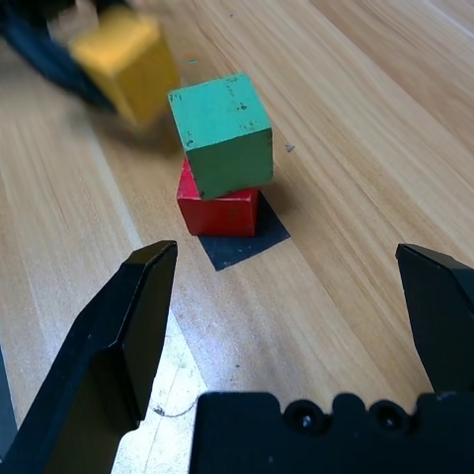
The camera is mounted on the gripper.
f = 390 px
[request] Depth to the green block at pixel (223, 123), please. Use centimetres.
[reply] 18.0 cm.
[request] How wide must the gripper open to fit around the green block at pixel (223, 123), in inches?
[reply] 1.6 in.
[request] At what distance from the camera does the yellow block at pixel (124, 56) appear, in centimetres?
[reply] 21.4 cm.
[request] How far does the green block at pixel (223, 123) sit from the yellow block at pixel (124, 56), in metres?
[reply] 0.082 m.
